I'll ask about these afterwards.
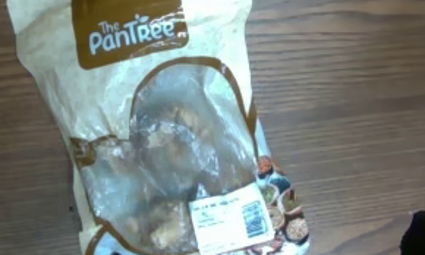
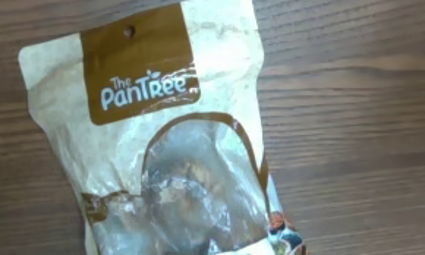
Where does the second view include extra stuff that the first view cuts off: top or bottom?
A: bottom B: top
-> B
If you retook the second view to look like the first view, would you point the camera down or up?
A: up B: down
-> B
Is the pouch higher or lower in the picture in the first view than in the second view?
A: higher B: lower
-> A
